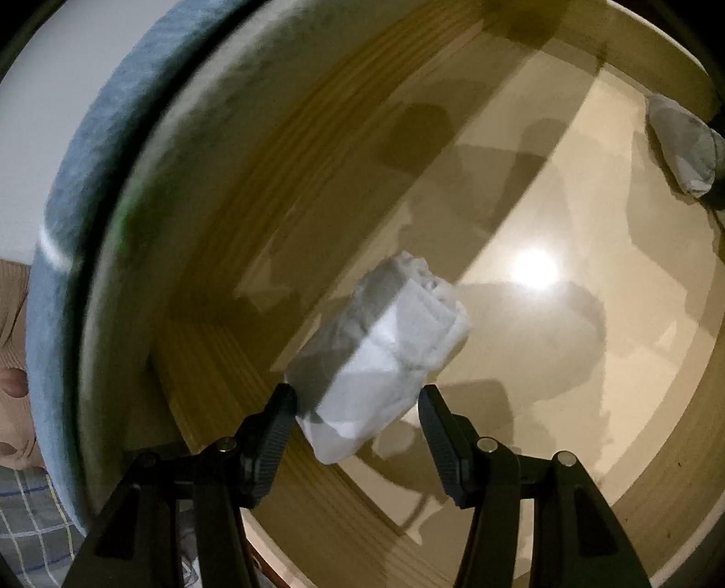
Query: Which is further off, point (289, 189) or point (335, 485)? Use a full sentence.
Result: Of point (289, 189) and point (335, 485), the camera is farther from point (289, 189).
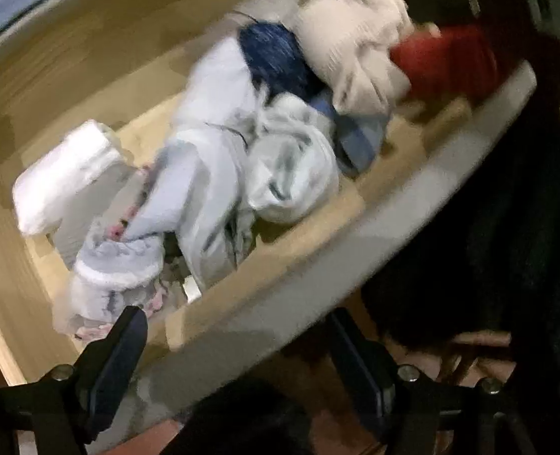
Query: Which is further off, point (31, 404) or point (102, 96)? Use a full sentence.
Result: Of point (31, 404) and point (102, 96), the camera is farther from point (102, 96).
